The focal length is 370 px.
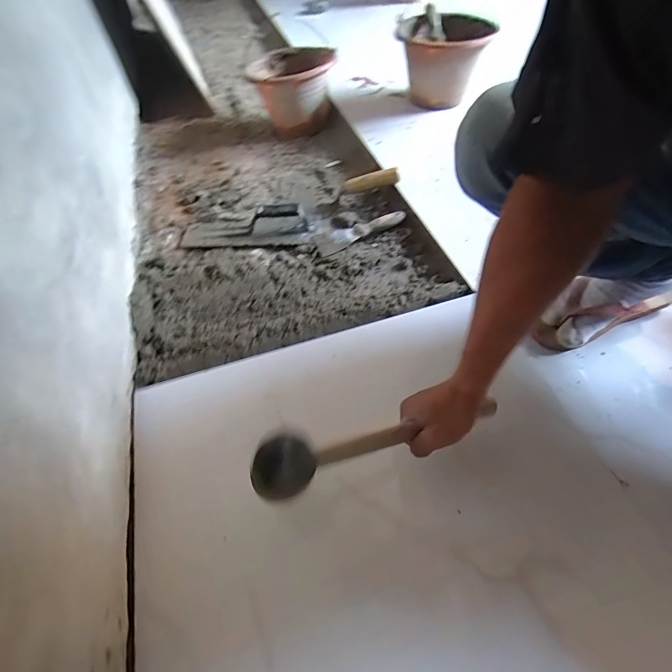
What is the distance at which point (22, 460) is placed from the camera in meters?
0.306

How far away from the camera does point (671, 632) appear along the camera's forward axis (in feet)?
1.249

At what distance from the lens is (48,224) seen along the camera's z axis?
0.452 metres

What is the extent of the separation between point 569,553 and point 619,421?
19.3 cm

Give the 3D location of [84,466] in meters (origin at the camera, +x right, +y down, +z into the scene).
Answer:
(-0.259, 0.134, 0.383)

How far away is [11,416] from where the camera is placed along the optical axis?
0.304m

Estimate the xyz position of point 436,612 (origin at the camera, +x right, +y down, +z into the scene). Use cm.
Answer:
(10.5, 29.1, 39.3)

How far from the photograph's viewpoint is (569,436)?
495 millimetres

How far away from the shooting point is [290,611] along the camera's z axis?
39.0cm

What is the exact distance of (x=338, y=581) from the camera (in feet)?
1.339

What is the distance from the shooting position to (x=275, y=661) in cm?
37.0

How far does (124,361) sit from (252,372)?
18.5cm

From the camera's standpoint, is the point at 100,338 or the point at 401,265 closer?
the point at 100,338

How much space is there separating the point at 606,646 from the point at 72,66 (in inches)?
51.28

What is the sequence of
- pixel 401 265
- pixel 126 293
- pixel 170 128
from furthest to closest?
1. pixel 170 128
2. pixel 401 265
3. pixel 126 293

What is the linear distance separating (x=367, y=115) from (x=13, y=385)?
104.2 centimetres

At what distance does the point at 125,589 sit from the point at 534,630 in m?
0.424

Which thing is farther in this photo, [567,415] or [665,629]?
[567,415]

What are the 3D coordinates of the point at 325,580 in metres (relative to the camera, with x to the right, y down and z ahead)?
(-0.012, 0.267, 0.407)

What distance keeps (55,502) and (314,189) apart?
0.841 meters

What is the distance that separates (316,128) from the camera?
1107mm

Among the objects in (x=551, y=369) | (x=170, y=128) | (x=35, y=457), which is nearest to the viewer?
(x=35, y=457)
